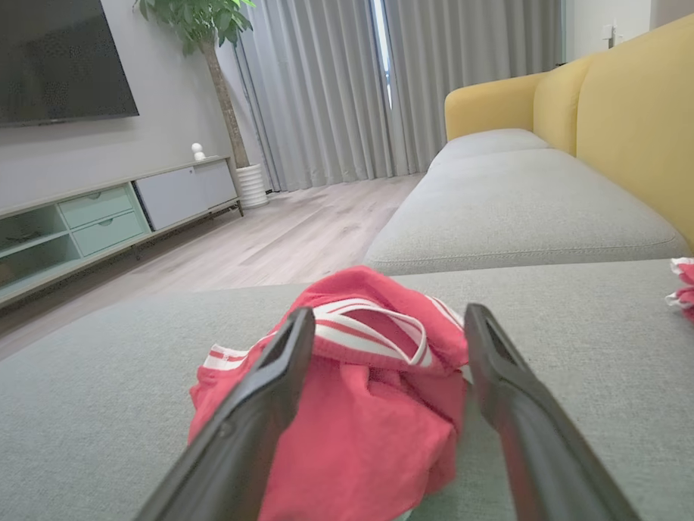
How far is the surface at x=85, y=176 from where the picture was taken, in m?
about 2.482 m
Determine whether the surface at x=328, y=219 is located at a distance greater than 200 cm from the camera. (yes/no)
yes
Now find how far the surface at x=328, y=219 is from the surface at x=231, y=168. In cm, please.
about 114.2 cm
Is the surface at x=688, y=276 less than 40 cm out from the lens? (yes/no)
yes
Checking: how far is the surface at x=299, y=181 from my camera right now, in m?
about 4.229 m
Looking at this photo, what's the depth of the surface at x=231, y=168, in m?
about 3.213 m
